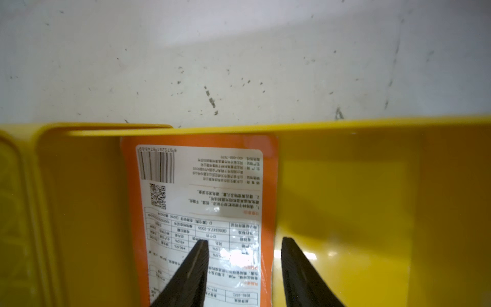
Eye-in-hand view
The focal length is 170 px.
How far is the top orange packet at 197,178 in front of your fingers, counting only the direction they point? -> About 3.2 cm.
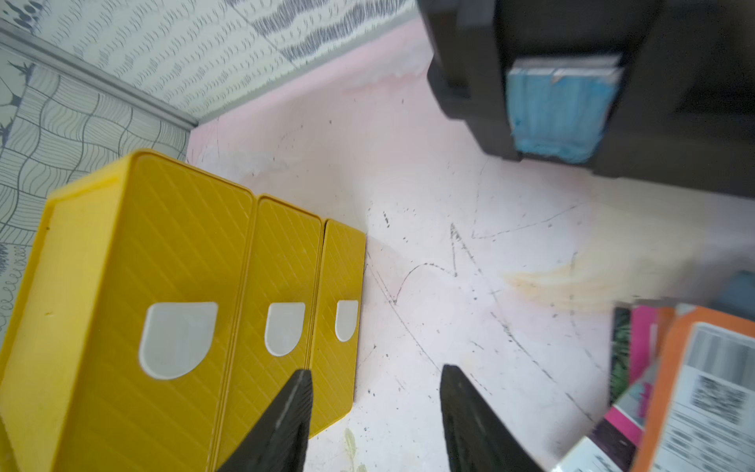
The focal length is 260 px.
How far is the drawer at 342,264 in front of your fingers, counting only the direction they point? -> About 17.1 cm.
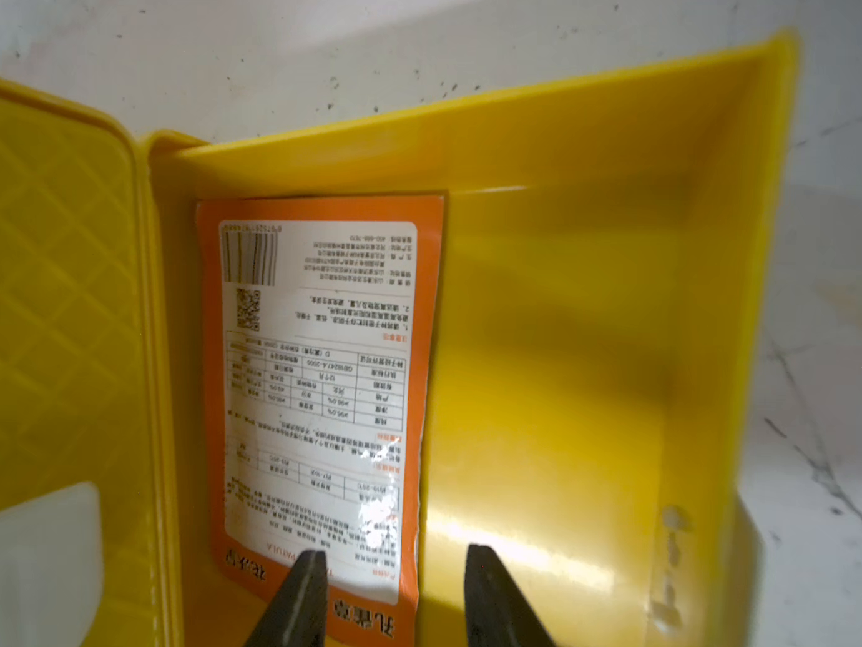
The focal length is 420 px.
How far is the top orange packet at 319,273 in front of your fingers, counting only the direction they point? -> About 9.6 cm.
